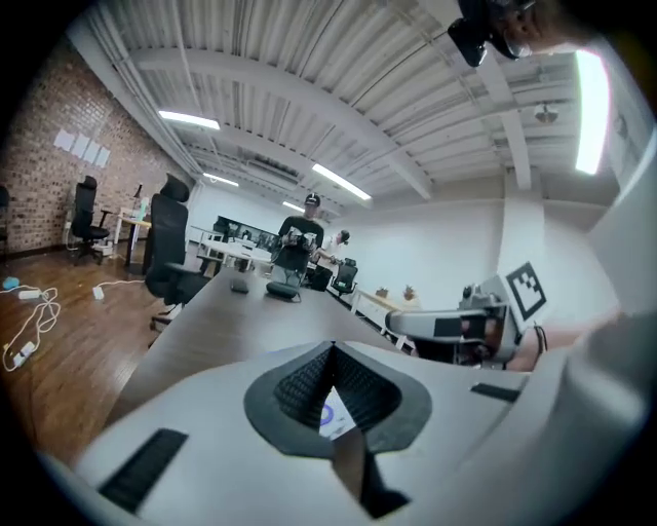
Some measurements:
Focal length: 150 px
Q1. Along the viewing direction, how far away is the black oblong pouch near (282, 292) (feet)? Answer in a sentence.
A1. The image puts the black oblong pouch near (282, 292) at a depth of 2.6 ft.

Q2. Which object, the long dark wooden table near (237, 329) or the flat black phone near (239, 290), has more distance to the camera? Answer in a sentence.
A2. Of the long dark wooden table near (237, 329) and the flat black phone near (239, 290), the one farther from the camera is the flat black phone.

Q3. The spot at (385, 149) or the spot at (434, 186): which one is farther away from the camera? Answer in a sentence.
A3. Of the two, the spot at (385, 149) and the spot at (434, 186), the farther is the spot at (434, 186).

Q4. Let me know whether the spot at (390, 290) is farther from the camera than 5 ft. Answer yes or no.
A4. Yes

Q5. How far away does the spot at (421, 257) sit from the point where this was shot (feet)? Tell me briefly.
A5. The spot at (421, 257) is at a depth of 8.3 ft.

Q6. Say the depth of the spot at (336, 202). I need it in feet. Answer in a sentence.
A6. Along the camera's viewing axis, the spot at (336, 202) is 16.7 ft out.

